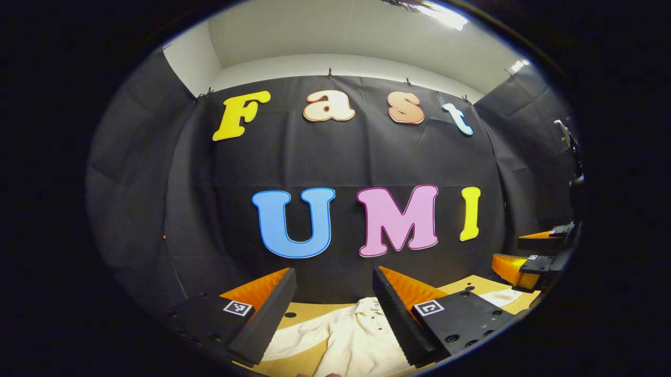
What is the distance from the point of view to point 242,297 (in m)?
0.07

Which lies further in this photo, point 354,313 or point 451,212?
point 451,212

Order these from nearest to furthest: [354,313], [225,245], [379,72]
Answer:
[354,313] → [225,245] → [379,72]

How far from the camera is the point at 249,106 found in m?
0.65

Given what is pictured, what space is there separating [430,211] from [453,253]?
0.972 ft

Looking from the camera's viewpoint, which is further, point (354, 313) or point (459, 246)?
point (459, 246)

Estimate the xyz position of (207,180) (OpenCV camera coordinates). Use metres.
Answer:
(-0.598, -0.066, 0.620)

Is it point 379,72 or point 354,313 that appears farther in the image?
point 379,72

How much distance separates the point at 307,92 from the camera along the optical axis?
67.5cm

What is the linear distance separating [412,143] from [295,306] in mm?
998

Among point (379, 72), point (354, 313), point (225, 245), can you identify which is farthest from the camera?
point (379, 72)

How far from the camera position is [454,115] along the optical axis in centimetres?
65.4

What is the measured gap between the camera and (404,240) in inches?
24.31

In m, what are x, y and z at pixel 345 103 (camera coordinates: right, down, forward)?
(0.049, -0.464, 0.665)

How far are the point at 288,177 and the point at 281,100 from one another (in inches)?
17.67

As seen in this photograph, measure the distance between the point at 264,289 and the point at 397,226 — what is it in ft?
2.00

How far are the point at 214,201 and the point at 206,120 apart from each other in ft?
1.77

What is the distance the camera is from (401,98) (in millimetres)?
664

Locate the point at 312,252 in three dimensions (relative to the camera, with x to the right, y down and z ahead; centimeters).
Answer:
(-8.9, 26.5, 61.4)

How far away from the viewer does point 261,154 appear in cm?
63.8

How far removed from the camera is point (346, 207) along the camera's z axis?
63.4cm

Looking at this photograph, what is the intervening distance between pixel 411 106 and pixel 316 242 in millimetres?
832

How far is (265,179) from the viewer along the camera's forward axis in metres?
0.63
